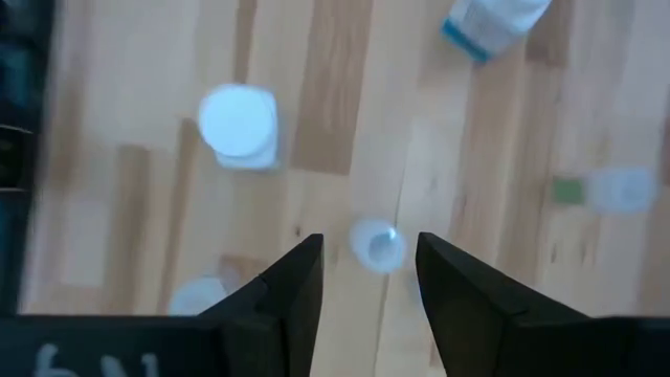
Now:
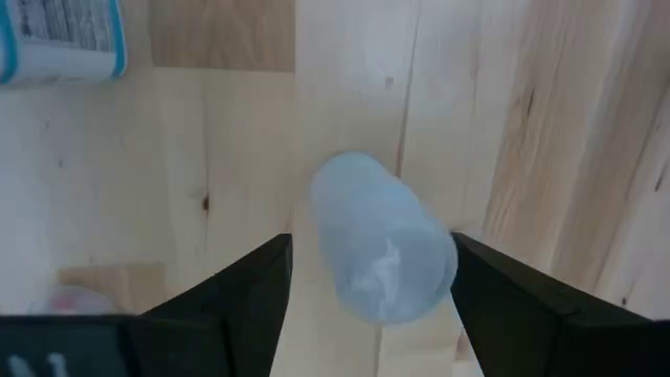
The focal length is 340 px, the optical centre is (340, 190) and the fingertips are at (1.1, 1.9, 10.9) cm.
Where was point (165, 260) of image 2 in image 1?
[270, 257]
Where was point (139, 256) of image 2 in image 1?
[259, 253]
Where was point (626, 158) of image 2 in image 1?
[528, 239]
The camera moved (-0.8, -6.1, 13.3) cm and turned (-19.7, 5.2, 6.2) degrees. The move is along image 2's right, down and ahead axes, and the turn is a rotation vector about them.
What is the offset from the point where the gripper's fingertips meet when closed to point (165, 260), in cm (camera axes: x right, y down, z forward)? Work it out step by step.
In image 1: (270, 257)
Lens distortion: small
Without the rotation = (270, 257) rotated by (19.7, -5.2, -6.2) degrees = (239, 148)
Parallax in y = 148 - 260 = -112 px
Pixels from centre = 148 - 190 = -42 px
Depth = (focal length * move down - pixels from centre * move ahead) / parallax = (340 * (-6.1) - (-42) * 13.3) / (-112) = (-2074 - (-558.6)) / (-112) = -1515.4 / (-112) = 13.5 cm
Right of the camera = (x - centre x) * depth / focal length = (165 - 340) * 13.5 / 340 = -6.9 cm
Down from the camera = (y - centre y) * depth / focal length = (260 - 190) * 13.5 / 340 = 2.8 cm
Offset = (right, down, depth) - fingertips = (-6.9, 2.8, 13.5) - (1.1, 1.9, 10.9) = (-8.0, 0.9, 2.6) cm
Between the fingers? no
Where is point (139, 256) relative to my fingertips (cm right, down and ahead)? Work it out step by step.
In image 1: (259, 253)
Lens distortion: small
Without the rotation = (259, 253) rotated by (19.7, -5.2, -6.2) degrees = (227, 145)
Parallax in y = 145 - 256 = -111 px
Pixels from centre = 145 - 190 = -45 px
Depth = (focal length * move down - pixels from centre * move ahead) / parallax = (340 * (-6.1) - (-45) * 13.3) / (-111) = (-2074 - (-598.5)) / (-111) = -1475.5 / (-111) = 13.3 cm
Right of the camera = (x - centre x) * depth / focal length = (139 - 340) * 13.3 / 340 = -7.9 cm
Down from the camera = (y - centre y) * depth / focal length = (256 - 190) * 13.3 / 340 = 2.6 cm
Offset = (right, down, depth) - fingertips = (-7.9, 2.6, 13.3) - (1.1, 1.9, 10.9) = (-9.0, 0.7, 2.4) cm
Between the fingers? no
